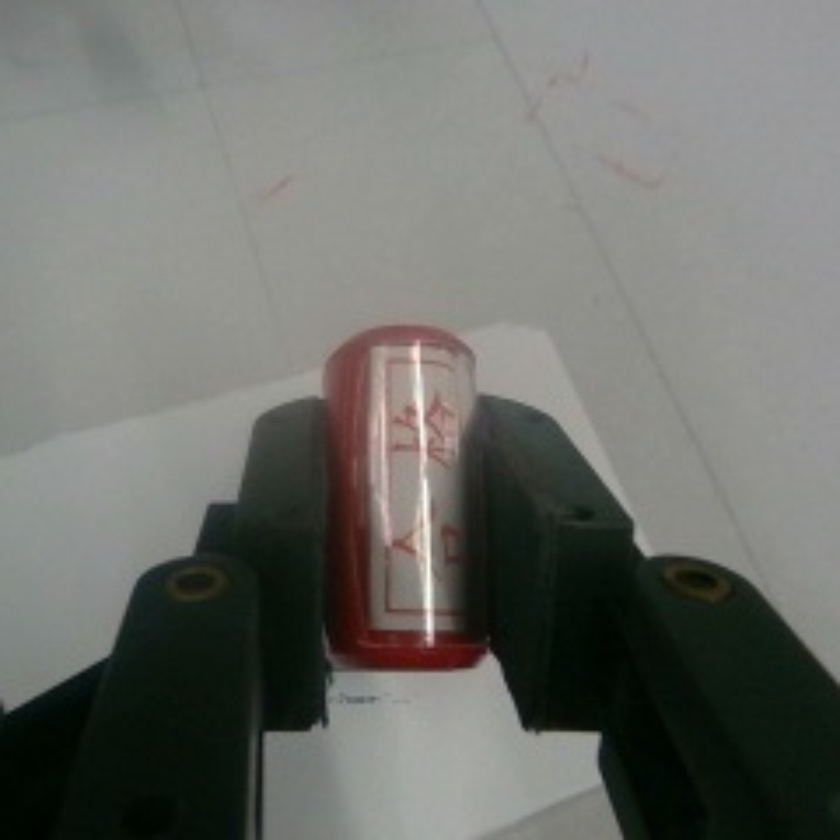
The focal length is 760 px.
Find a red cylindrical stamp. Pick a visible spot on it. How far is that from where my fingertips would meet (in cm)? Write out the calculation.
Where the fingertips would meet: pixel (390, 477), depth ~ 11.2 cm
Red cylindrical stamp: pixel (407, 617), depth ~ 8.7 cm
Forward = object depth - fingertip depth = 8.7 - 11.2 = -2.5 cm
Right of the fingertips ~ 0.0 cm
Down from the fingertips ~ 1.4 cm
Distance = sqrt(forward**2 + right**2 + down**2) = sqrt((-2.5)**2 + 0.0**2 + 1.4**2) = 2.9 cm
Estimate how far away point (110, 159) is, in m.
0.205
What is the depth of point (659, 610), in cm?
6.7
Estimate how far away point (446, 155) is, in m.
0.214
